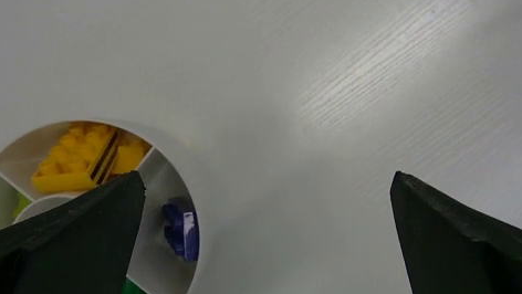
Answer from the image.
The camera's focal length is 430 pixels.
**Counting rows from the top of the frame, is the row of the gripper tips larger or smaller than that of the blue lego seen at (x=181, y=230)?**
smaller

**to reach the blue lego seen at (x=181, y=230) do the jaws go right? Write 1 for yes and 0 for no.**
0

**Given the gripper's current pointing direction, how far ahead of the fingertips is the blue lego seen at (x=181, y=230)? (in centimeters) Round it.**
5

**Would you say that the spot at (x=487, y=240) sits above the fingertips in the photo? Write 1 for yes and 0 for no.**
0

